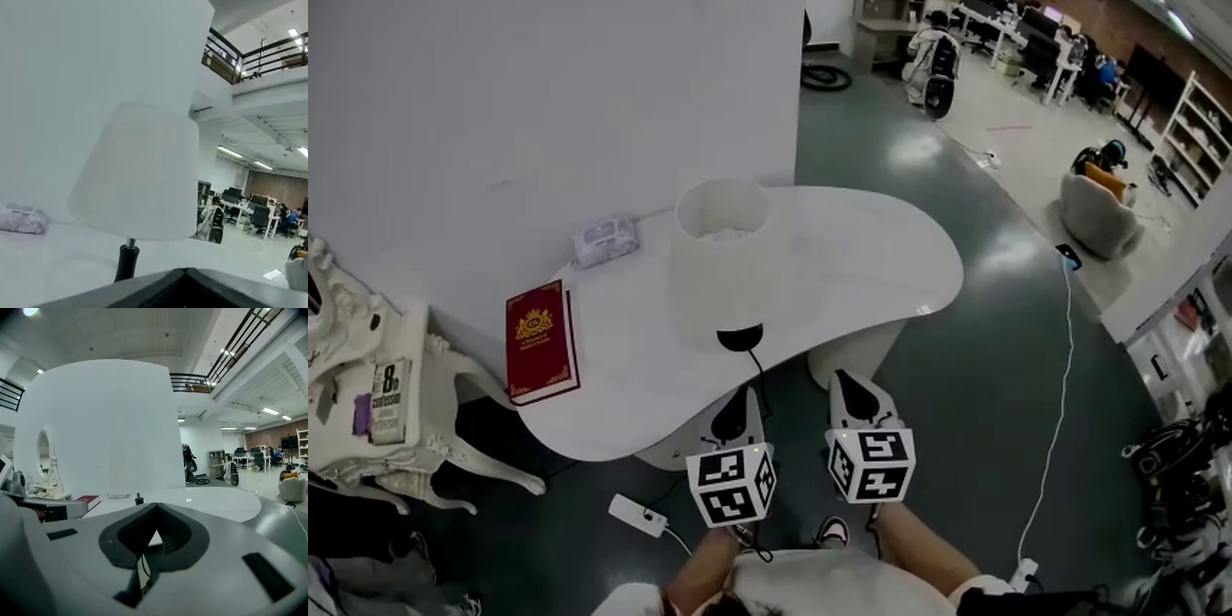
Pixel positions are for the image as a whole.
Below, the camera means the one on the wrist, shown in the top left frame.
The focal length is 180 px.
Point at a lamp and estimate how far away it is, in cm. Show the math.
Pixel: (141, 169)
Edges: (81, 222), (197, 141)
Apparent size = √((197 − 81)² + (222 − 141)²) = 141 px
Physical size ≈ 18.8 cm
Depth = focal length × physical size / apparent size = 180 × 18.8 / 141 = 24.0 cm
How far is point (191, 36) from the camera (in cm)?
76.5
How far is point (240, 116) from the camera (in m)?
3.28
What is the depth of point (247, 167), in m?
5.35
